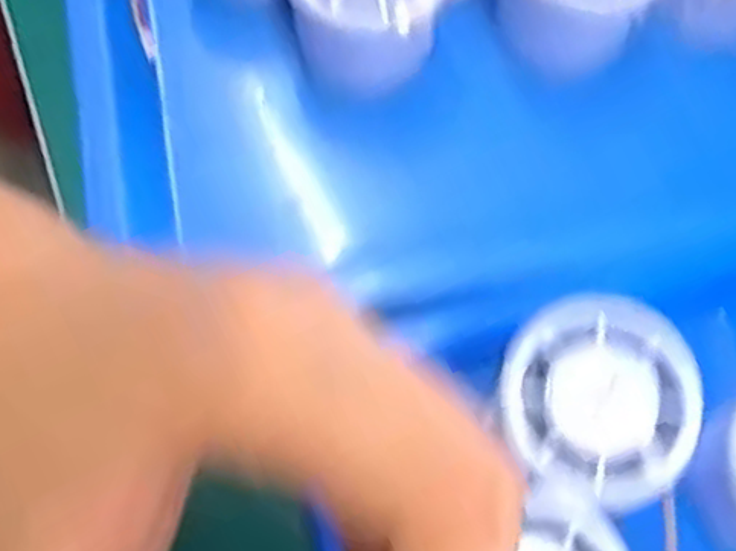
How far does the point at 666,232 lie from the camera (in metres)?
0.36

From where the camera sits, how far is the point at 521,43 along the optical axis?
1.226ft

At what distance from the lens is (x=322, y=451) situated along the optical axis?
0.16 m

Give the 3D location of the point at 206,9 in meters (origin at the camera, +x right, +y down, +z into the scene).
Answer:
(-0.062, -0.102, 0.386)

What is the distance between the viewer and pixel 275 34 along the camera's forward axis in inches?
15.84

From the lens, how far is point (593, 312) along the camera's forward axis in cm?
29.7

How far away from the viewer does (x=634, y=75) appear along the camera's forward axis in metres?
0.38

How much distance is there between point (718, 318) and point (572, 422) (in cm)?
9.8

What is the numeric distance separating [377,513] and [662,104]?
0.847ft

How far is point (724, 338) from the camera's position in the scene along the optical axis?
0.36m

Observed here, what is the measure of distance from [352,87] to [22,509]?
237 mm

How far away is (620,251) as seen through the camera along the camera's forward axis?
367mm

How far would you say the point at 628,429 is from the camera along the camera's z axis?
0.29 meters

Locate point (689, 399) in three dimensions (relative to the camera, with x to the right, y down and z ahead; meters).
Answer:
(0.091, 0.035, 0.290)

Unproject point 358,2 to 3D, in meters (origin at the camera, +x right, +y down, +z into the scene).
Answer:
(-0.003, -0.089, 0.328)

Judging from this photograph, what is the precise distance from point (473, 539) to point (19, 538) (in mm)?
78
